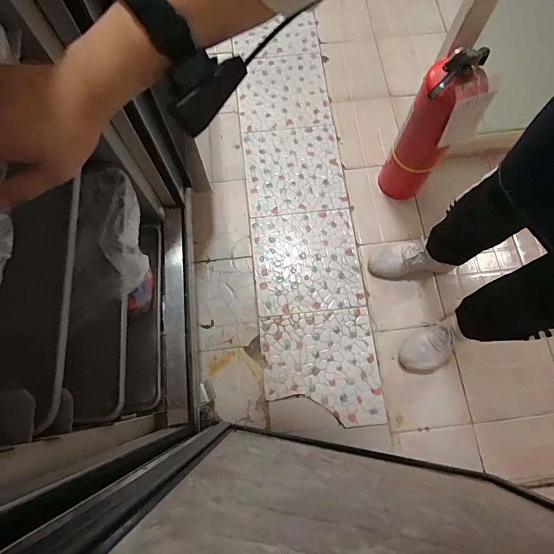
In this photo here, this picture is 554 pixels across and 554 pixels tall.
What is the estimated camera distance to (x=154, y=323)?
76.8cm

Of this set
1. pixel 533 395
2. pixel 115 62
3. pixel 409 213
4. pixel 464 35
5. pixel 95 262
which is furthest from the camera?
pixel 409 213

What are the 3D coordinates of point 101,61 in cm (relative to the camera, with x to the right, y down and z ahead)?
(-13.1, -16.1, 27.3)

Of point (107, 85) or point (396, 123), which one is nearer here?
point (107, 85)

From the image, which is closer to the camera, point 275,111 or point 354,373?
point 354,373

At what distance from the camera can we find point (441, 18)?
48.67 inches

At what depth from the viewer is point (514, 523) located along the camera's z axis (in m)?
0.424

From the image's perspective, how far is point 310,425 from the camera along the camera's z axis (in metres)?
0.912

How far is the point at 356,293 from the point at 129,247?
629 mm

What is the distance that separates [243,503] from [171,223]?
0.681 m

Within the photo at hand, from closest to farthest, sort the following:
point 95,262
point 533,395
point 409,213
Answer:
point 95,262 → point 533,395 → point 409,213

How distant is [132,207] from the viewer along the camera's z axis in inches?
22.84

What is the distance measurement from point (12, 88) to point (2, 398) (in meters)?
0.269

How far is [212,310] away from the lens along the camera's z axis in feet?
3.269

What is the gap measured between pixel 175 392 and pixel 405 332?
0.599m

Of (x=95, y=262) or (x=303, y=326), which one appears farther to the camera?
(x=303, y=326)

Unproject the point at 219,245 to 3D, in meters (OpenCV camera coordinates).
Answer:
(-0.167, -0.092, 1.055)

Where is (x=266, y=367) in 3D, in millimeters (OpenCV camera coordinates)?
(-26, 235, 946)

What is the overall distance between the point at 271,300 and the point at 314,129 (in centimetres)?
56.8

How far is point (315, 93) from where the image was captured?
1189mm

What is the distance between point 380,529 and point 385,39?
54.75 inches

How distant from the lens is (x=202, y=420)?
78.3cm

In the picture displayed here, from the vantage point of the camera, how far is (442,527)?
13.74 inches
